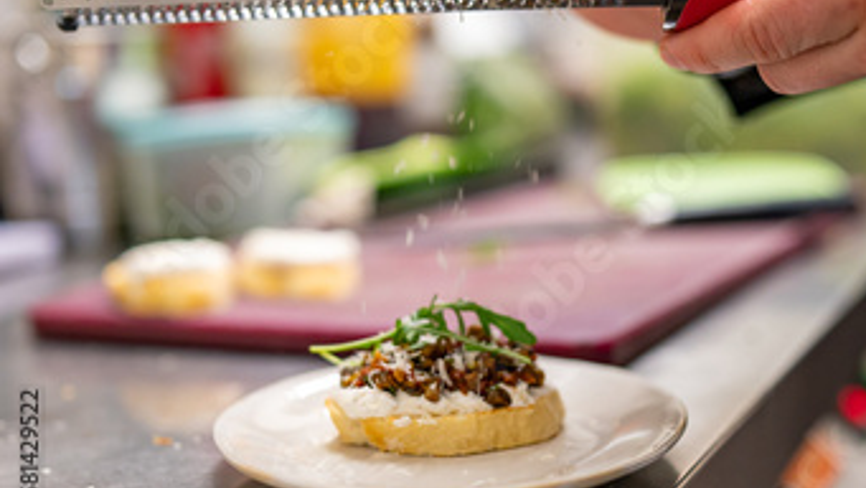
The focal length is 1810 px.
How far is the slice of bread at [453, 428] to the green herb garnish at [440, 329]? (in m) 0.053
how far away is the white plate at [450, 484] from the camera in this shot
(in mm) 614
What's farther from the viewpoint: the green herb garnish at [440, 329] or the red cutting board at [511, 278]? red cutting board
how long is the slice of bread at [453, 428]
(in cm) 7.9
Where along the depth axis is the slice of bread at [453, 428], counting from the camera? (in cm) 64.3
